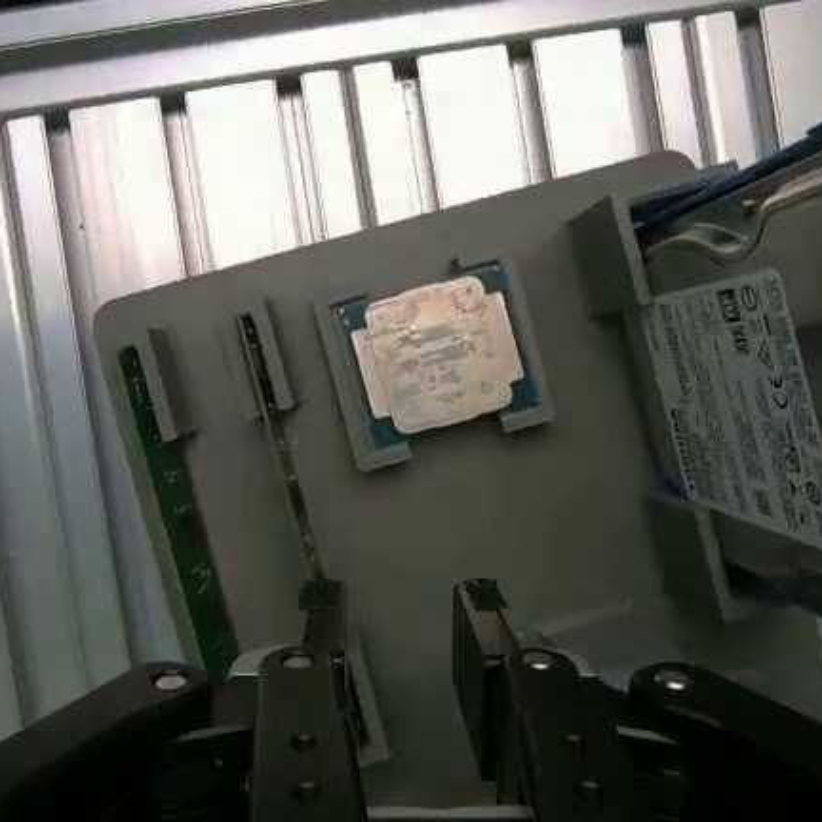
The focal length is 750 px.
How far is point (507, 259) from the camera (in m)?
0.23
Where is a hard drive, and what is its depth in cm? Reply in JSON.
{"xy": [788, 423], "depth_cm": 16.1}
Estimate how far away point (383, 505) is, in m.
0.25
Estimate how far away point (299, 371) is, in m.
0.24
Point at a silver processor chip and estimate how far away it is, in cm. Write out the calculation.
Pixel: (430, 356)
Edges: (363, 375), (511, 336)
Span in pixels = √((511 − 363)² + (375 − 336)²) = 153 px
Real span ≈ 4.8 cm
Depth = focal length × real span / span in pixels = 750 × 4.8 / 153 = 23.5 cm
